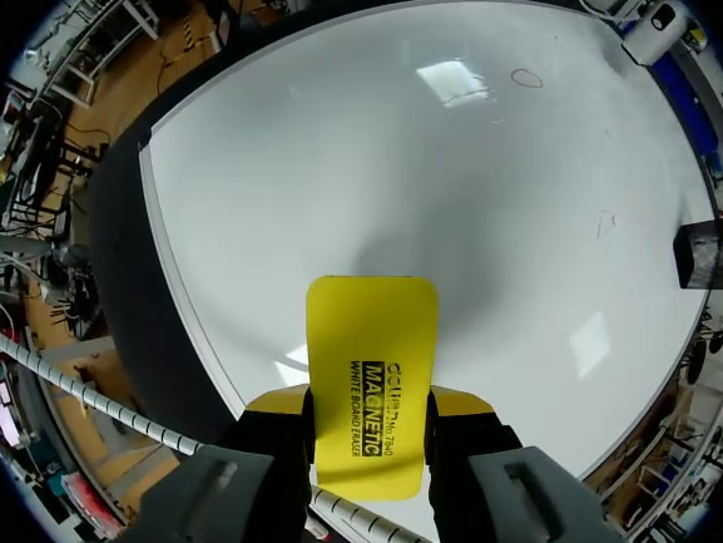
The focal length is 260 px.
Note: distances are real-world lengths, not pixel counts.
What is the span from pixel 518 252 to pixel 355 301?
5.51 inches

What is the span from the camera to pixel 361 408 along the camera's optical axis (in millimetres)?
85

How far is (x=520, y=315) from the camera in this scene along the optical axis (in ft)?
0.54

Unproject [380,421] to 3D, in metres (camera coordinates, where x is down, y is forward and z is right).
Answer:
(0.055, 0.085, 0.006)

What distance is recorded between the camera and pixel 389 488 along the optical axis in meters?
0.08

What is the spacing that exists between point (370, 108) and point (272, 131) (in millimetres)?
78

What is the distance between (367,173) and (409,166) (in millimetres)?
29

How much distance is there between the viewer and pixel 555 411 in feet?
0.52

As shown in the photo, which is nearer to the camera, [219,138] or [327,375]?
[327,375]

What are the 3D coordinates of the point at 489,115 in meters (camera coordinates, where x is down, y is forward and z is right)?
(-0.127, 0.170, 0.103)

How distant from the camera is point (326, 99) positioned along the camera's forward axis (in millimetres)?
177

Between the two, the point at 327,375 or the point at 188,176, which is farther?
the point at 188,176

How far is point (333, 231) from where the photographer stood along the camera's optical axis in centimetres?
17.3

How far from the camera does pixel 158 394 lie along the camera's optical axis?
0.18 metres

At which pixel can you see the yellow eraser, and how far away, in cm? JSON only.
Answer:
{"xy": [371, 383], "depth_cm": 8.6}

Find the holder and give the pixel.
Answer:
(701, 255)

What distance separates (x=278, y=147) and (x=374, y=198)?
0.08m

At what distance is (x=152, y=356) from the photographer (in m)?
0.18
